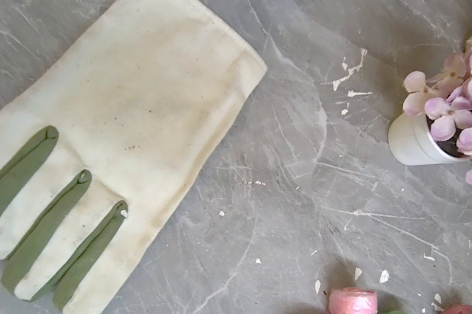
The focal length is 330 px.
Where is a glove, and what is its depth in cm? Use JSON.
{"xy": [111, 123], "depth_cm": 25.2}
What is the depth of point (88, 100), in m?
0.250
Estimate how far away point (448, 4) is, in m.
0.383
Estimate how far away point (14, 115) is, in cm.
23.5
